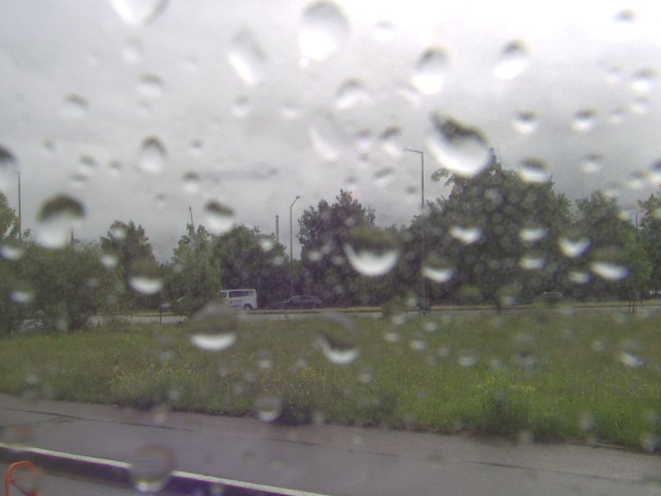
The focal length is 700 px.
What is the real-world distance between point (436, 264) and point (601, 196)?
20.9m

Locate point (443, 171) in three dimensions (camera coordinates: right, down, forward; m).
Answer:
(7.01, -4.56, 45.50)

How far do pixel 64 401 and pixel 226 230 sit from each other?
56.9 meters

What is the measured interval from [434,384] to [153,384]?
385 cm

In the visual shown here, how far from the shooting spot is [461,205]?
147 ft

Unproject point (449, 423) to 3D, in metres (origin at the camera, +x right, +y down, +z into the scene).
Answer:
(1.18, 1.70, 7.07)

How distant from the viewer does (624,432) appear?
661 centimetres

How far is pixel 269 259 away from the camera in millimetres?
72333

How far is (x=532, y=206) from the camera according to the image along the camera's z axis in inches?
1647

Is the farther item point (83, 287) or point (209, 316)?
point (209, 316)

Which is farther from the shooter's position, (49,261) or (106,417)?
(49,261)

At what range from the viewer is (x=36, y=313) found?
75.6ft

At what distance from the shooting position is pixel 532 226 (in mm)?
43046

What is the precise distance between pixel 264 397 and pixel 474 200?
36919 mm

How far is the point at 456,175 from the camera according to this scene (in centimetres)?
4557

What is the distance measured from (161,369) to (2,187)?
16.0 metres

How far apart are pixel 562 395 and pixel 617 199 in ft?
244

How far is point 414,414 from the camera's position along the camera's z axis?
7573mm

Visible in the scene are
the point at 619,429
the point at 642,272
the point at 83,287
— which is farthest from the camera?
the point at 642,272

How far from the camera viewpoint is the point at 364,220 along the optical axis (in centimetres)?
6830

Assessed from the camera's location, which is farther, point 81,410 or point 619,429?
point 81,410

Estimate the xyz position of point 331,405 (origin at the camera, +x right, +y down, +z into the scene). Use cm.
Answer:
(0, 170, 782)

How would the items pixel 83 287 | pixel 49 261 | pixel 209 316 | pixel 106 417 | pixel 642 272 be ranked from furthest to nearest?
pixel 642 272, pixel 209 316, pixel 83 287, pixel 49 261, pixel 106 417
